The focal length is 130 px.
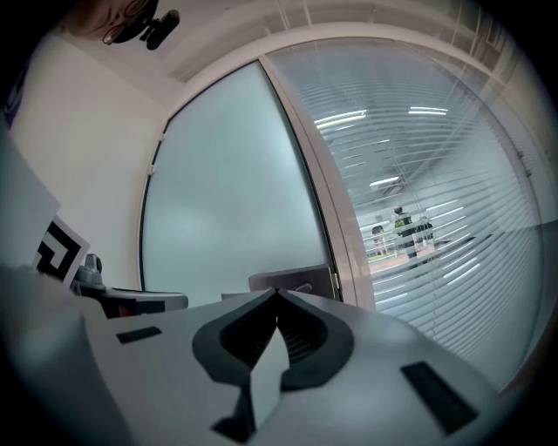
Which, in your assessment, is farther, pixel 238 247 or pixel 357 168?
pixel 238 247

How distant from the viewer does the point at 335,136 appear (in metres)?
0.264

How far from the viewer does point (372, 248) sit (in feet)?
0.685

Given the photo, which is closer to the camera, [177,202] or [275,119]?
[275,119]

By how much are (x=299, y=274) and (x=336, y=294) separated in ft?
0.258

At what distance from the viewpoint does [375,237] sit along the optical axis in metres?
0.211

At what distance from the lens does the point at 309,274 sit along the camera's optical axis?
23.6cm

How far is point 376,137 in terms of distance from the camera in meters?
0.231

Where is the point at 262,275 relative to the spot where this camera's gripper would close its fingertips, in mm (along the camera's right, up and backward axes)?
(-28, -57, -170)

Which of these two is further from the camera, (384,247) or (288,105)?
(288,105)

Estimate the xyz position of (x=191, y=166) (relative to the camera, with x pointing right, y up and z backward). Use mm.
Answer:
(-366, 246, -463)

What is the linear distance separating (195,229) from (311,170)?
38.4cm

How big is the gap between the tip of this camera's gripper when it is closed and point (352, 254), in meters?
0.169

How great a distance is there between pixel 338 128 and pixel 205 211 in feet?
1.452

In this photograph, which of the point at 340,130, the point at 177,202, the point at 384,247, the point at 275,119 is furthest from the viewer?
the point at 177,202

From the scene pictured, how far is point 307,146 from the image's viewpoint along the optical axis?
27.1 cm

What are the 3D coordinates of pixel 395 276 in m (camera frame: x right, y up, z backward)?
(0.215, -0.095, -0.186)

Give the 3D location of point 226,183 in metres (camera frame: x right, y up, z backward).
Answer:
(-0.159, 0.127, -0.370)

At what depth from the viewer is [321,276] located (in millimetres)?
226

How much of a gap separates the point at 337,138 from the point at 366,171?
10.7 cm

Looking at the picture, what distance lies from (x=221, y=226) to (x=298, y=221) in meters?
0.212

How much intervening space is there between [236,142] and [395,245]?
51.8cm

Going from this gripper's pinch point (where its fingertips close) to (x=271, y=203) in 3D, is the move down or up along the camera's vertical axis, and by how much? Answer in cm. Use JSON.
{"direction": "up", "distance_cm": 10.5}

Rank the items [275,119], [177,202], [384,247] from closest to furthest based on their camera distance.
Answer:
[384,247] < [275,119] < [177,202]

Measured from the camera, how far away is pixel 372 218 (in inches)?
8.56

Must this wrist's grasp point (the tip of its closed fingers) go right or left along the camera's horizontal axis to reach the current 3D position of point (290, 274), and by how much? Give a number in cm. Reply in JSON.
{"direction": "right", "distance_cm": 3.0}

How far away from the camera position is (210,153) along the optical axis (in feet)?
1.410
